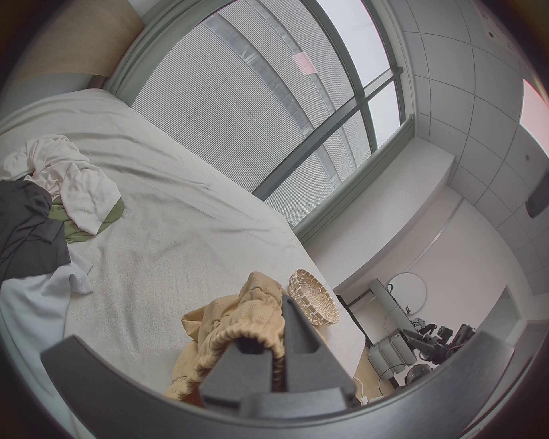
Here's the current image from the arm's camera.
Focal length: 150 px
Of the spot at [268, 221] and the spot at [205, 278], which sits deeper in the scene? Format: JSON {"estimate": "spot at [268, 221]"}
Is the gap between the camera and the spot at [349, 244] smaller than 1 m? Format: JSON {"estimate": false}
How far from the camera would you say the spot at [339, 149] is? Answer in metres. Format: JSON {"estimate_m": 1.45}
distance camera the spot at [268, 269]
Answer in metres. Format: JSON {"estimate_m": 0.59}
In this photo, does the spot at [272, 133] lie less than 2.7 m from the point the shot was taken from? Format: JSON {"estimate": true}
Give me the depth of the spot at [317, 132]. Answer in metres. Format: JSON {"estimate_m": 1.32}
